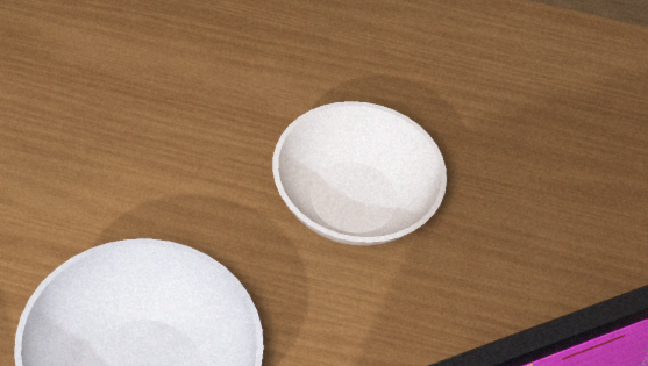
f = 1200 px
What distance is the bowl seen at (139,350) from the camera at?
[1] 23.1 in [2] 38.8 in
1
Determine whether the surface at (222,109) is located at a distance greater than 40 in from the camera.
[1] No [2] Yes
1
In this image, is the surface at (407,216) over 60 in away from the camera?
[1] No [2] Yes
1
